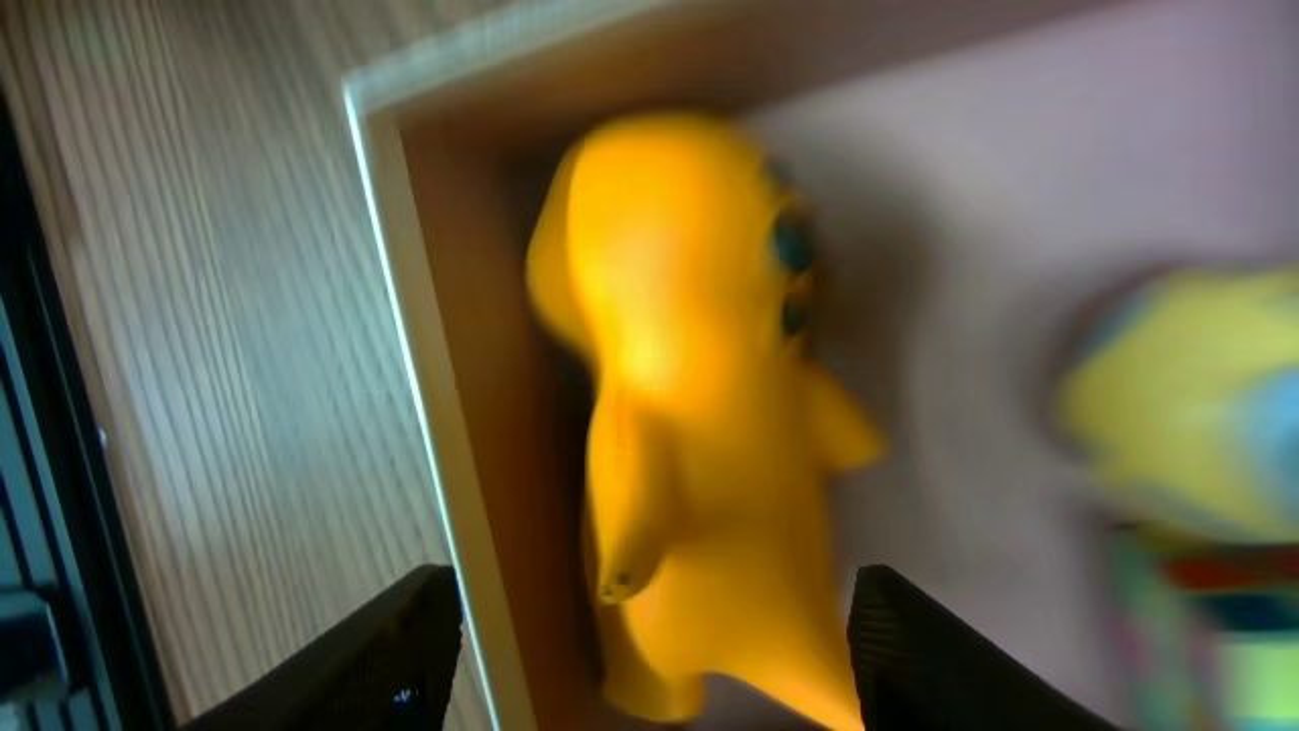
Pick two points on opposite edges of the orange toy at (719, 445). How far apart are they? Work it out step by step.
Real size ≈ 12.0 cm
Endpoints: (659, 114), (765, 692)
Apparent size = √((765 − 659)² + (692 − 114)²) = 588 px
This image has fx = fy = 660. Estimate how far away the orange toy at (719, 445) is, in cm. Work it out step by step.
Depth = focal length × real size ÷ apparent size = 660 × 12.0 ÷ 588 = 13.5 cm
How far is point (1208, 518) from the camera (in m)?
0.123
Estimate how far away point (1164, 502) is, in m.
0.128
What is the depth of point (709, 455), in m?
0.133
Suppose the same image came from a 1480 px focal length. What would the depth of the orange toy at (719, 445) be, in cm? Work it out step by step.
Depth = focal length × real size ÷ apparent size = 1480 × 12.0 ÷ 588 = 30.2 cm
